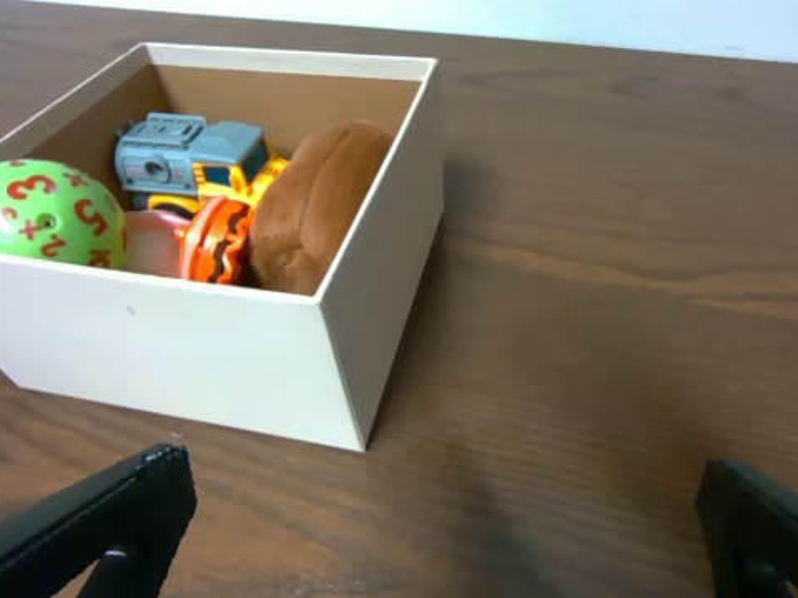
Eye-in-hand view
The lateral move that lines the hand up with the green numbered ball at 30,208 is 16.6 centimeters to the left.
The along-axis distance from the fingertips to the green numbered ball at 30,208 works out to 13.8 centimeters.
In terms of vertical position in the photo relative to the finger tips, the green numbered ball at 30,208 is further up.
